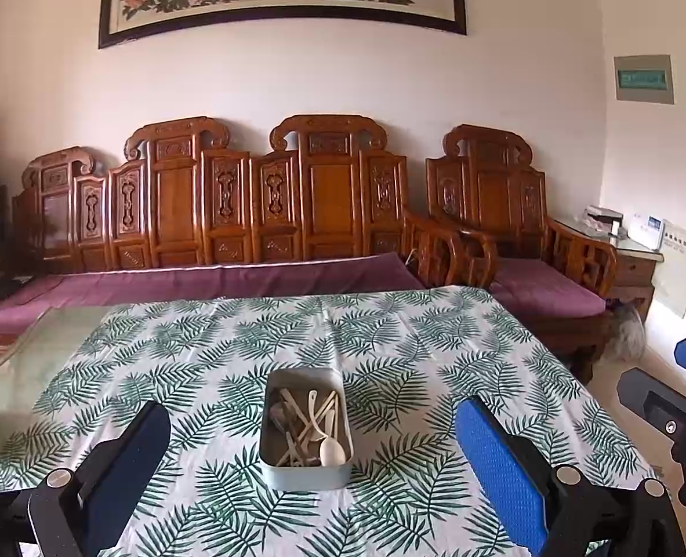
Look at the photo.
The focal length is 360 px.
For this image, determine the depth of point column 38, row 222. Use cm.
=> 134.8
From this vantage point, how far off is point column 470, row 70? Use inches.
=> 58.3
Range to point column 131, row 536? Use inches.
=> 11.6
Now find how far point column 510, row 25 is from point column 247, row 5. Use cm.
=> 133.8
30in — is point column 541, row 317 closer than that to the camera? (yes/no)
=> No.
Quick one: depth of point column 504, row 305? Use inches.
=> 45.4
